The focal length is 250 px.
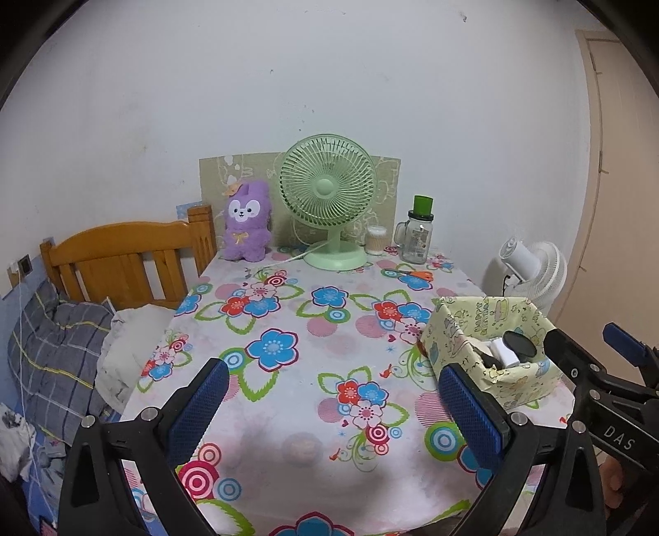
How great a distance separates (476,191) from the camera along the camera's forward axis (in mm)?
733

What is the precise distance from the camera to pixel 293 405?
296mm

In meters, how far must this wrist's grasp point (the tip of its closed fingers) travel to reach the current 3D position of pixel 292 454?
0.189

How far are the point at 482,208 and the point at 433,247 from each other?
0.245 meters

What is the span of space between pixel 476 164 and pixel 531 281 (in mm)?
453

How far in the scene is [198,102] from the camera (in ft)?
1.657

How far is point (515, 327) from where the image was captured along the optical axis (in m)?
0.370

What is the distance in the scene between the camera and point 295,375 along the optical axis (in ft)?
1.118

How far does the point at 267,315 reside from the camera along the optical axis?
460 mm

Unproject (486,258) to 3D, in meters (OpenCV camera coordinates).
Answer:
(0.612, -0.119, 0.871)

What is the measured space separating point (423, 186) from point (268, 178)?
474 mm

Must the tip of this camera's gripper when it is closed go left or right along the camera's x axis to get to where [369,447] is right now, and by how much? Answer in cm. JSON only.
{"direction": "right", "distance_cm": 4.2}

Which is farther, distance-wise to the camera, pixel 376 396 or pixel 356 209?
pixel 356 209

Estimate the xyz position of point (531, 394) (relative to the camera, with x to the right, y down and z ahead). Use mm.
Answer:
(279, 148, 250)

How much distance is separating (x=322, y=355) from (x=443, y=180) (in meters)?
0.675

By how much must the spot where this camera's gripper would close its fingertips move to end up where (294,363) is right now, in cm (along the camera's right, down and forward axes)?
(-5.6, 7.6, 23.0)

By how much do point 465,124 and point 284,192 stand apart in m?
0.633

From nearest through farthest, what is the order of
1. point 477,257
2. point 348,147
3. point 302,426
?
1. point 302,426
2. point 348,147
3. point 477,257

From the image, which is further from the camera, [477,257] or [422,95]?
[477,257]

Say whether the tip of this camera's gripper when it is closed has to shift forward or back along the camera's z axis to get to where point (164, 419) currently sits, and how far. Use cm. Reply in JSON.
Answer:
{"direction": "back", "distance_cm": 6.8}

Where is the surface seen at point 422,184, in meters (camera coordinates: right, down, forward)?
(0.283, -0.326, 0.715)

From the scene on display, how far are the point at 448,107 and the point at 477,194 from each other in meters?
0.321

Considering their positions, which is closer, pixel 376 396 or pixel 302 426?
pixel 302 426

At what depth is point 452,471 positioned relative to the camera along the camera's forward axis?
0.207 meters

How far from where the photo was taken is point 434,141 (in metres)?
0.644

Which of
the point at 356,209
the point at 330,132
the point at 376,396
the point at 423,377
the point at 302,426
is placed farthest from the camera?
the point at 330,132

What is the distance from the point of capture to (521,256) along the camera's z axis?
2.242 feet
